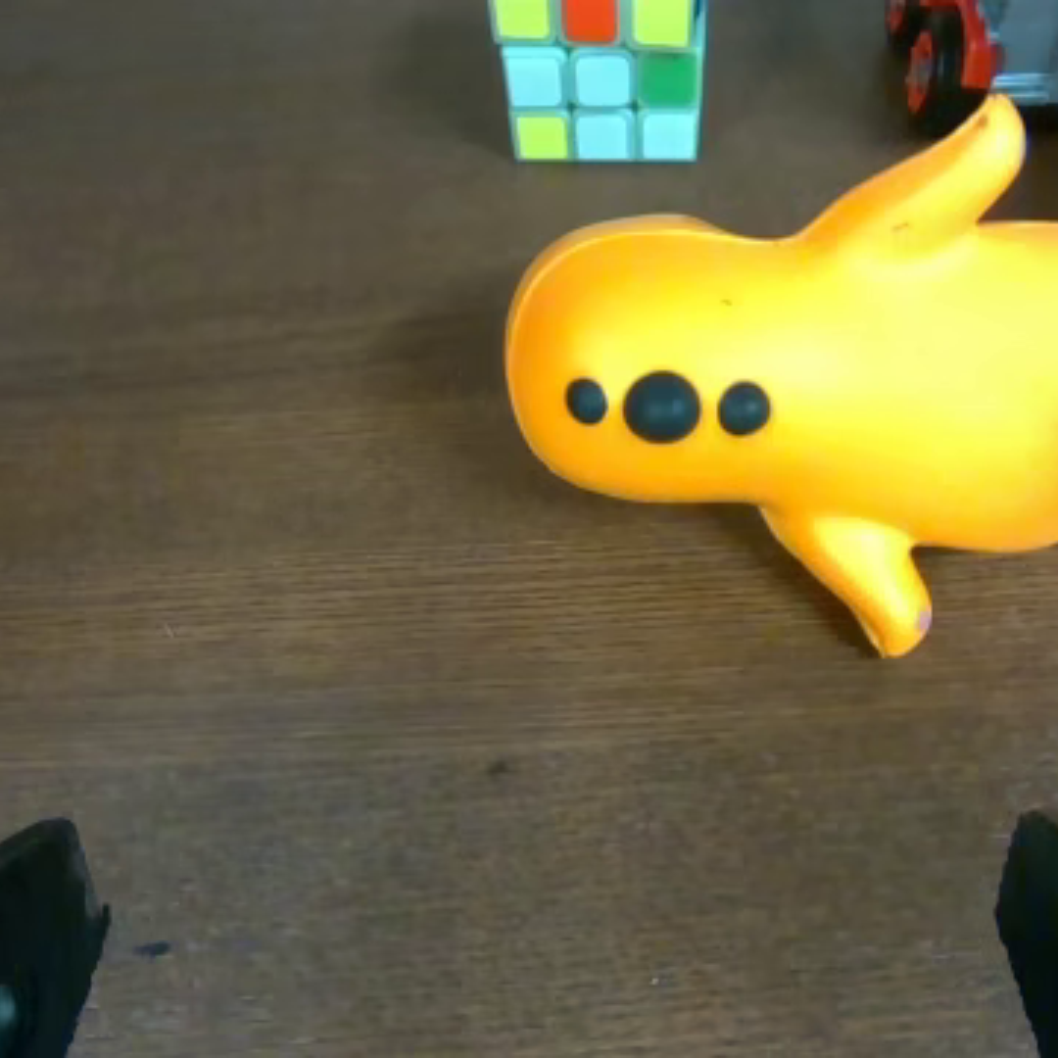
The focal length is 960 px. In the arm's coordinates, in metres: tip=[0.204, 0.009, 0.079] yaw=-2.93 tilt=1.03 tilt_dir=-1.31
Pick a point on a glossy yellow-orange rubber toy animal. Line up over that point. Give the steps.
Glossy yellow-orange rubber toy animal: at (906, 383)
Going straight down, the gripper lands at: (592, 990)
Error right in the image ≈ 0.061 m
Error up in the image ≈ 0.093 m
Image right, in the arm's axes = (cos(yaw), sin(yaw)) = (cos(-2.93), sin(-2.93)) = (-0.978, -0.210)
Image up, in the arm's axes = (-sin(yaw), cos(yaw)) = (0.210, -0.978)
Move = error right × image right + error up × image up = 0.061 × (-0.978, -0.210) + 0.093 × (0.210, -0.978) = (-0.040, -0.104) m
Target = tip + move = (0.204, 0.009) + (-0.040, -0.104) = (0.164, -0.095) m
Distance to move = √((-0.040)² + (-0.104)²) = 0.111 m
Lined up already (within 0.02 m)? 0.111 ≥ 0.02, so no
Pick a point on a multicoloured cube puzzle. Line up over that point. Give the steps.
Multicoloured cube puzzle: at (601, 72)
Going straight down, the gripper lands at: (592, 990)
Error right in the image ≈ 0.006 m
Error up in the image ≈ 0.235 m
Image right, in the arm's axes = (cos(yaw), sin(yaw)) = (cos(-2.93), sin(-2.93)) = (-0.978, -0.210)
Image up, in the arm's axes = (-sin(yaw), cos(yaw)) = (0.210, -0.978)
Move = error right × image right + error up × image up = 0.006 × (-0.978, -0.210) + 0.235 × (0.210, -0.978) = (0.043, -0.231) m
Target = tip + move = (0.204, 0.009) + (0.043, -0.231) = (0.247, -0.222) m
Distance to move = √(0.043² + (-0.231)²) = 0.235 m
Lined up already (within 0.02 m)? 0.235 ≥ 0.02, so no
